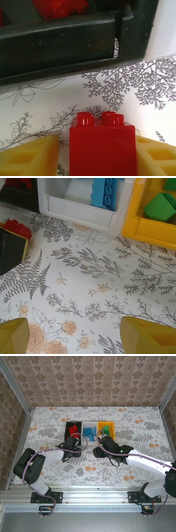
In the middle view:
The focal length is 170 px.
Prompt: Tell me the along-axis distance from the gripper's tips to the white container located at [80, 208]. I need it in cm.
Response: Around 15.2 centimetres to go.

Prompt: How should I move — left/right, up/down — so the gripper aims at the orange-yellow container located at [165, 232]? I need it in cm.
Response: Adjust 10.1 centimetres to the right and 2.4 centimetres up.

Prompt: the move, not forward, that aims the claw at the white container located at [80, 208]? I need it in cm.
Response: That's 1.0 centimetres to the right and 4.3 centimetres up.

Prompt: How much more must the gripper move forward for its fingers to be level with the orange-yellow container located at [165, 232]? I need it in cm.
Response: About 10.7 centimetres, forward only.

